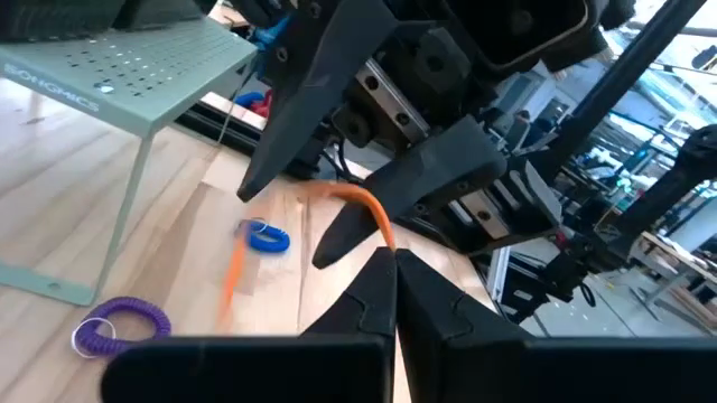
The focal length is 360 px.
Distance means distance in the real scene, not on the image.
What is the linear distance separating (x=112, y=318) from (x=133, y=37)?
0.206 meters

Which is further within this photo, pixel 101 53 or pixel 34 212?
pixel 34 212

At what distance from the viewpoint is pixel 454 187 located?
0.150 m

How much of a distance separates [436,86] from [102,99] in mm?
165

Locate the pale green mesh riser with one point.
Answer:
[112, 67]

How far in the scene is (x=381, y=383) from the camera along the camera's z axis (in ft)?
0.119

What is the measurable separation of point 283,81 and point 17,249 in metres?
0.252

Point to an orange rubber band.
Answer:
(371,203)

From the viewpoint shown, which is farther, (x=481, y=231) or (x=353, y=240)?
(x=481, y=231)

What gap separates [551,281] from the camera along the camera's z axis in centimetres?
76.2

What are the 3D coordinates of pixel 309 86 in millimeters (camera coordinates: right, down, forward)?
(-16, -37, 113)

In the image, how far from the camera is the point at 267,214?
0.450 metres

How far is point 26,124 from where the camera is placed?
356 mm

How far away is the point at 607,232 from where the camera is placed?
76.5 centimetres

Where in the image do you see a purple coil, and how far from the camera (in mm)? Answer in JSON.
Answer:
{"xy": [118, 325], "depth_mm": 249}

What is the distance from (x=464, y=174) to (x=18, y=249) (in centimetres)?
30.9

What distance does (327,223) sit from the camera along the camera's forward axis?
0.510m

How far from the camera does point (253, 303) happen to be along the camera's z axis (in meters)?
0.328

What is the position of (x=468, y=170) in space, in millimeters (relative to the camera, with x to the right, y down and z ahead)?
(41, -13, 140)

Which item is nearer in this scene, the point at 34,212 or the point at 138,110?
the point at 138,110
